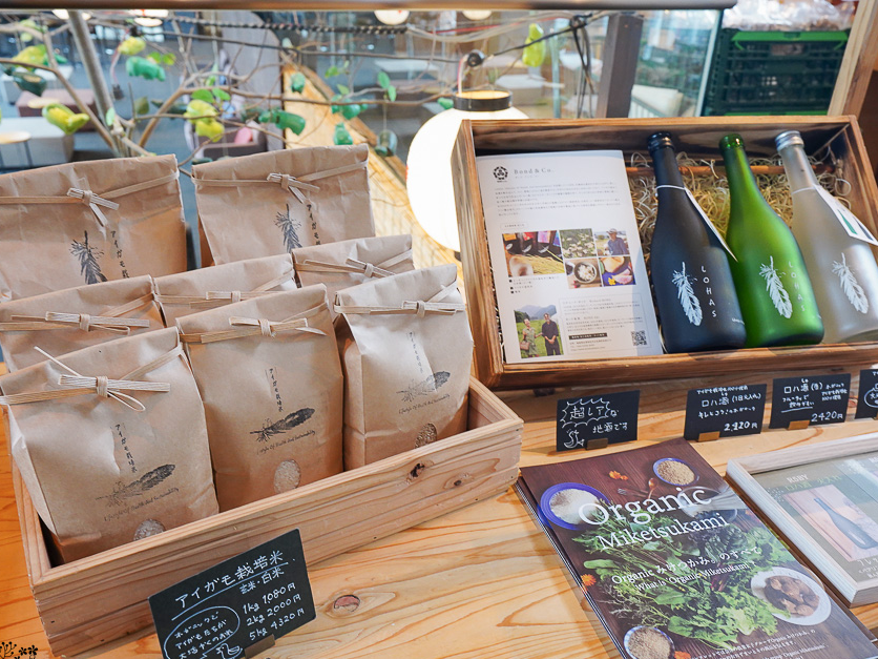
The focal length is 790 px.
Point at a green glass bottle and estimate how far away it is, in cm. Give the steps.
Position in the image: (766, 264)
Edge pixels: (726, 136), (791, 344)
Apparent span = √((791 − 726)² + (344 − 136)²) = 218 px
Physical span ≈ 29.9 cm
Depth = focal length × physical span / apparent span = 790 × 29.9 / 218 = 108.4 cm
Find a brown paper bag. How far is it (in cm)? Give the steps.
Position in the image: (110, 441)
Edge pixels: (89, 347), (136, 538)
Apparent span = √((136 − 89)² + (538 − 347)²) = 197 px
Physical span ≈ 17.4 cm
Depth = focal length × physical span / apparent span = 790 × 17.4 / 197 = 69.8 cm
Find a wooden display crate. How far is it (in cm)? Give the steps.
Position in the image: (311, 509)
Edge pixels: (38, 601), (517, 446)
Apparent span = √((517 − 38)² + (601 − 446)²) = 503 px
Physical span ≈ 48.0 cm
Depth = focal length × physical span / apparent span = 790 × 48.0 / 503 = 75.4 cm
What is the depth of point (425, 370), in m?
0.842
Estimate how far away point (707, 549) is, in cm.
81.9
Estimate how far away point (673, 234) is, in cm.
108.7
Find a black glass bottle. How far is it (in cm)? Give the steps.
Position in the image: (688, 267)
Edge pixels: (656, 135), (709, 349)
Apparent span = √((709 − 656)² + (349 − 135)²) = 220 px
Physical span ≈ 29.5 cm
Depth = focal length × physical span / apparent span = 790 × 29.5 / 220 = 105.9 cm
